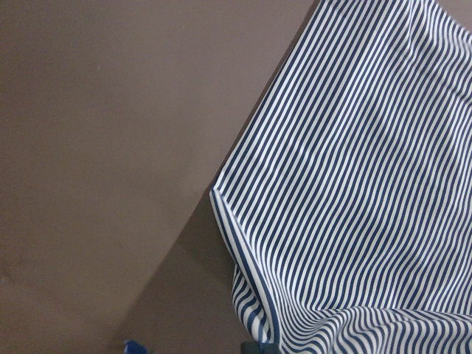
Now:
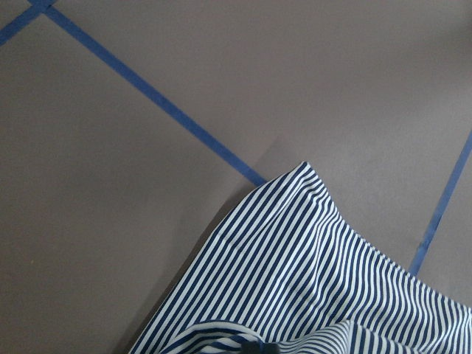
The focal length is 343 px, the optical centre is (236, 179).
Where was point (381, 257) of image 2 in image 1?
[462, 29]
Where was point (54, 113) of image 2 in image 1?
out of view
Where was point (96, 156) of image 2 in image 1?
out of view
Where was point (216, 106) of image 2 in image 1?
out of view
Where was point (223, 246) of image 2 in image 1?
[327, 19]
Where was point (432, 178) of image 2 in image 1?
out of view
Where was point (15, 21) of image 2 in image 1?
out of view
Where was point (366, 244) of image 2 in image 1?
[448, 18]
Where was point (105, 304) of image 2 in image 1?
[239, 65]
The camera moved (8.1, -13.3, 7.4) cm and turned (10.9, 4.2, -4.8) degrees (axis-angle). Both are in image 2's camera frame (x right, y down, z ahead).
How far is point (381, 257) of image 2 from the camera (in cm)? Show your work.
Same point in image 1: (462, 29)
Lens distortion: small
Corrected for the turn = (462, 29) rotated by (-10.9, -4.2, 4.8) degrees = (424, 122)
Shift in y = 122 - 257 = -135 px
Pixels from centre = 122 - 179 = -57 px
Depth = (focal length * move down - pixels from centre * move ahead) / shift = (343 * (-13.3) - (-57) * 7.4) / (-135) = (-4561.9 - (-421.8)) / (-135) = -4140.1 / (-135) = 30.7 cm
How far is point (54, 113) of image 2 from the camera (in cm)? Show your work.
Same point in image 1: out of view, so can't triangulate
Estimated depth ≈ 26.7 cm
